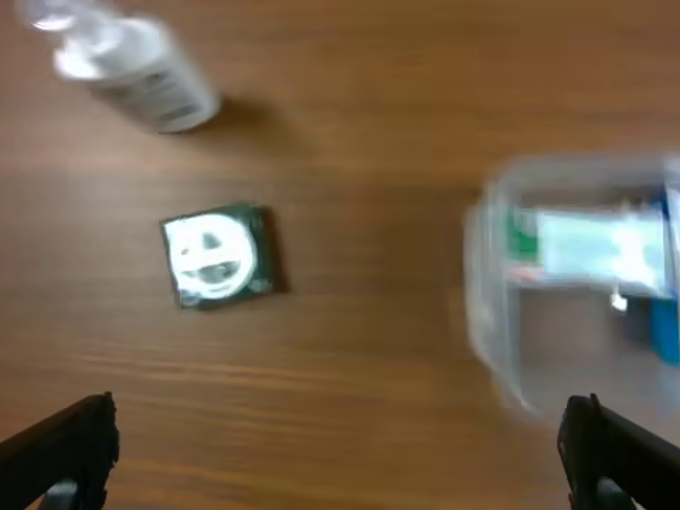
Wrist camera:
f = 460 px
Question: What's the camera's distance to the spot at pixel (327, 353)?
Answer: ~0.328 m.

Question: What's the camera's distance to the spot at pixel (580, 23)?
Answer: ~0.329 m.

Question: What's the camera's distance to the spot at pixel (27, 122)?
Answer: ~0.343 m.

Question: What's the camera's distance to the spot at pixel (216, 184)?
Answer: ~0.335 m.

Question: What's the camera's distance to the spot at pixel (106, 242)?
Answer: ~0.337 m.

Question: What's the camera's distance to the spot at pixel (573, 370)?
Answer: ~0.320 m.

